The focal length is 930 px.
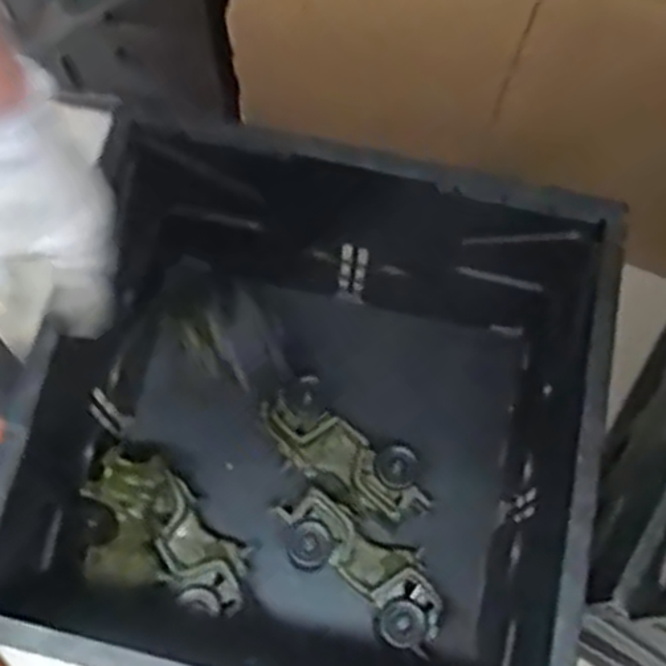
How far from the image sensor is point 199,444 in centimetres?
97.8

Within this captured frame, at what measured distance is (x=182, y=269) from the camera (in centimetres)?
105.1

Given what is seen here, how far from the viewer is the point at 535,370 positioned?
0.936 meters

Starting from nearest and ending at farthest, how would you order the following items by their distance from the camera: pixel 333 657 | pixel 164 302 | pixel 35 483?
pixel 35 483 < pixel 333 657 < pixel 164 302

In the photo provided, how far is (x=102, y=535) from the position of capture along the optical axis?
2.651 ft

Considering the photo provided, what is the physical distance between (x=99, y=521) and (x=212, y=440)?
0.191m

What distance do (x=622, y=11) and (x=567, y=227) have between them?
0.181m

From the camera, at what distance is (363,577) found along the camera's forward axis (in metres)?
0.898

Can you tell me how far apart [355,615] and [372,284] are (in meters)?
0.346

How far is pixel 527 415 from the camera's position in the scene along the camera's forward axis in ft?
3.072

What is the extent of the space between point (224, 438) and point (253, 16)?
45.5 centimetres

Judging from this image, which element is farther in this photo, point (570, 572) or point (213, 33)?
point (213, 33)

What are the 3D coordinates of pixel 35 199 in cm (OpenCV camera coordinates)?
(-14.9, -6.7, 45.7)

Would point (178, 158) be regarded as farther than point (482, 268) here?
No

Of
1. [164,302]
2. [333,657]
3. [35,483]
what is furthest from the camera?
[164,302]

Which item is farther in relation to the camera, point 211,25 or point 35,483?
point 211,25

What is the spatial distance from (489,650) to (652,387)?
320 mm

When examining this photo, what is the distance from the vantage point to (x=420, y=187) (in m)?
0.764

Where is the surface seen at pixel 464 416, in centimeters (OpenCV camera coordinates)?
(14.1, 9.0, 100.9)

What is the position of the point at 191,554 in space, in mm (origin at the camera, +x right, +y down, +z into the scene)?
(-138, 215, 905)

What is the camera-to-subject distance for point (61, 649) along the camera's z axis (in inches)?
25.45

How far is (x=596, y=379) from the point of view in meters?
0.726

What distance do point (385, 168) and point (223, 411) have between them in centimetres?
34.4
